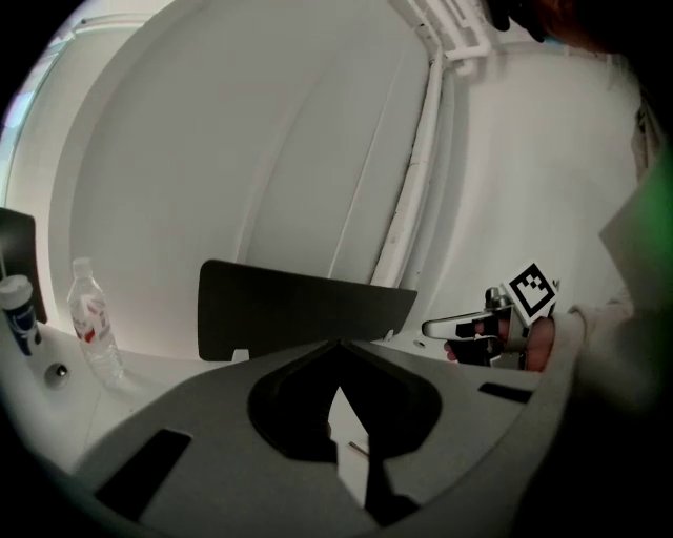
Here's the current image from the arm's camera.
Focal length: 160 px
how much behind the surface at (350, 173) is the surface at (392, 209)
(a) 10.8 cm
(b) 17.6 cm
b
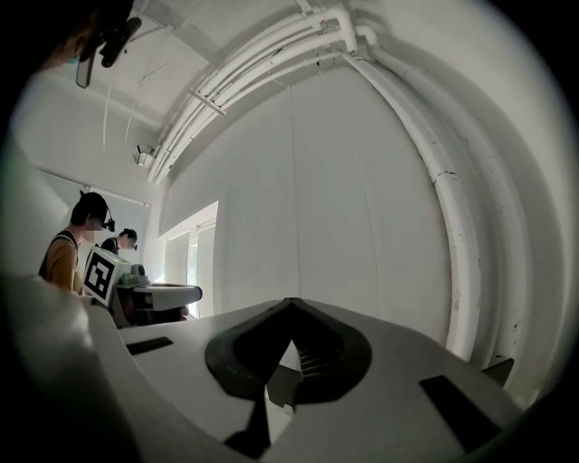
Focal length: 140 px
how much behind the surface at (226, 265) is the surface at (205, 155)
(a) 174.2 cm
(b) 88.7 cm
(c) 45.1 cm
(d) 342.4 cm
c
